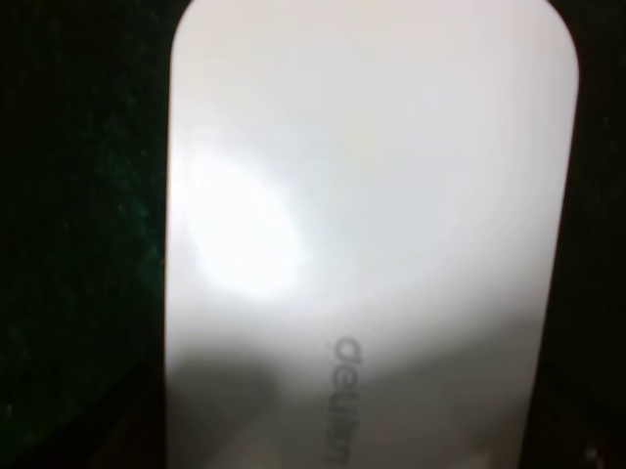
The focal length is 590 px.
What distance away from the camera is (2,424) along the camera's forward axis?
0.455 feet

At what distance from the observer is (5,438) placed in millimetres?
140
